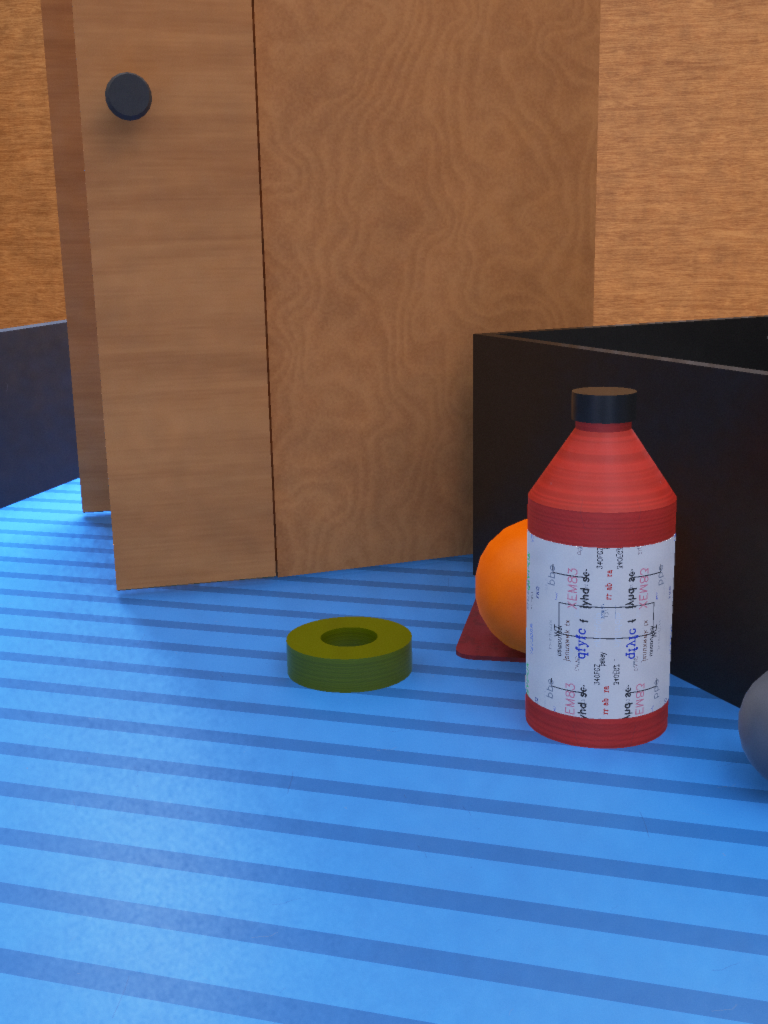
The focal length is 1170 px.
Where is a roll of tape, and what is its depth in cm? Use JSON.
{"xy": [349, 664], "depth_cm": 61.9}
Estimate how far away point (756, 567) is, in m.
0.570
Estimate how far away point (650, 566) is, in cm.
53.4
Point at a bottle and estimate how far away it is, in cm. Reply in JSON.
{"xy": [600, 582], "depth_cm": 53.1}
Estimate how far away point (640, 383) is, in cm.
63.4
